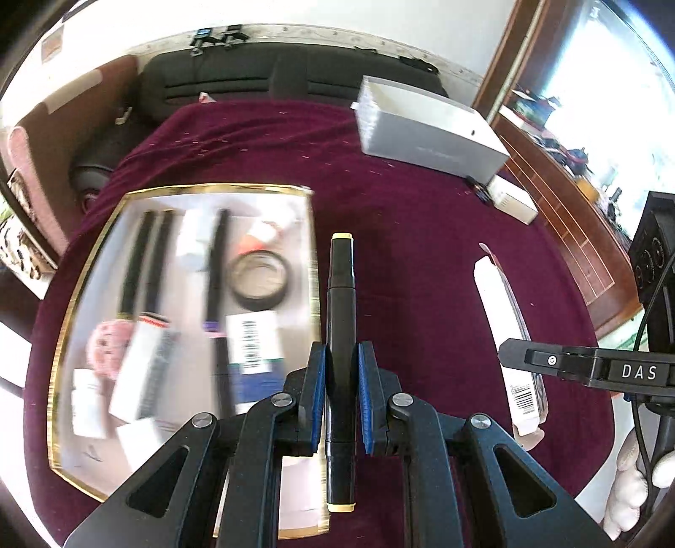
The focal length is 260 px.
(1) Which one is less deep in the scene, the spot at [349, 313] or the spot at [535, 167]?
Solution: the spot at [349, 313]
(2) Which lies at a shorter distance from the camera: the spot at [218, 350] or the spot at [392, 360]?
Solution: the spot at [218, 350]
(3) distance the spot at [392, 360] and the spot at [349, 313]
Solution: about 129mm
